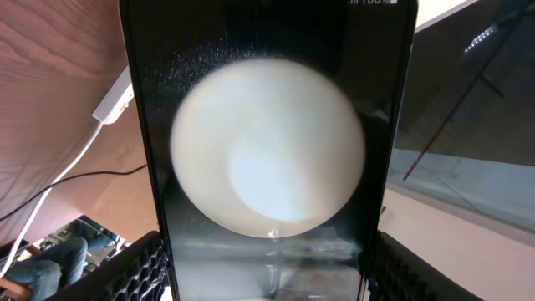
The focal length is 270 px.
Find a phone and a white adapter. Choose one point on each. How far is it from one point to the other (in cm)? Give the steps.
Phone: pixel (346, 38), depth ≈ 6.9 cm
White adapter: pixel (114, 103), depth ≈ 49.9 cm
Gap across the image ≈ 31.2 cm
Depth gap = 49.9 - 6.9 = 43.0 cm
Distance = √(gap across the image² + depth gap²) = √(31.2² + 43.0²) = 53.1 cm
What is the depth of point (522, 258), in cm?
201.5
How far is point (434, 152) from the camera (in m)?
3.000
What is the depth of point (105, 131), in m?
0.608
